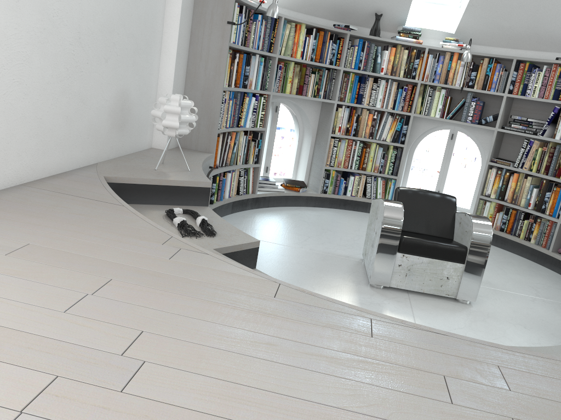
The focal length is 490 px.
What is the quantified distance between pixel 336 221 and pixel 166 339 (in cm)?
415

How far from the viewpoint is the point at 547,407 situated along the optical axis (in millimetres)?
1333

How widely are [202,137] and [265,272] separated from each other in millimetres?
1393

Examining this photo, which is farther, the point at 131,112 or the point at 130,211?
the point at 131,112

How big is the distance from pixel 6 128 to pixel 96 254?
3.22 feet

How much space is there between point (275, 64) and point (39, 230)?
11.4ft

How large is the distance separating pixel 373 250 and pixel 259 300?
89.3 inches

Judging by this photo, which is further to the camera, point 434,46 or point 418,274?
point 434,46

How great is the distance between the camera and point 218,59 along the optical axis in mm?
4158

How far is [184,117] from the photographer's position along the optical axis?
10.7 feet

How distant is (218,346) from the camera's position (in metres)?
1.36

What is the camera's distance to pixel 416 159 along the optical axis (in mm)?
29592

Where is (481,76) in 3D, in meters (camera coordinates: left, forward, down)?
(-2.24, 5.40, -1.32)

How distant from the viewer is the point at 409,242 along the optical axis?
12.0 feet

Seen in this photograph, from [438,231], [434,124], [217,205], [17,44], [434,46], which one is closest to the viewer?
[17,44]

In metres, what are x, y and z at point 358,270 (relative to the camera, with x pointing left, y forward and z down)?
(-0.65, 4.04, 0.63)

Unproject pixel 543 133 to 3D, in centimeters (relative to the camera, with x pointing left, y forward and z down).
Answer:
(-274, 505, -65)

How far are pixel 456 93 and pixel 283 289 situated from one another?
15.7 ft

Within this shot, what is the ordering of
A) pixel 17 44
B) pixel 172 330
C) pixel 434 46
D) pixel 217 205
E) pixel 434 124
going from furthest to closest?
pixel 434 124 > pixel 434 46 > pixel 217 205 > pixel 17 44 > pixel 172 330

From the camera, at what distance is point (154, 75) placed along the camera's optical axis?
12.8 ft

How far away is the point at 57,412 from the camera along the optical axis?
1.02 meters

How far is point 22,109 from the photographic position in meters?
2.44

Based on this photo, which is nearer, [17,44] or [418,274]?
[17,44]
